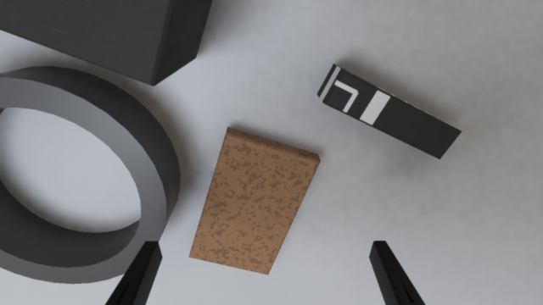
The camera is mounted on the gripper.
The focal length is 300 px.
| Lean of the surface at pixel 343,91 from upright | 90 deg |
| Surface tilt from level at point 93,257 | 90 deg |
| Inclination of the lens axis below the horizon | 65 deg |
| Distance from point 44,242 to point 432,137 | 19 cm |
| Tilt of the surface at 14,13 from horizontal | 0 deg |
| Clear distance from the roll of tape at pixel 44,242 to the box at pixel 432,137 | 7 cm |
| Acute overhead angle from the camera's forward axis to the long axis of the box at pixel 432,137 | 60 deg |
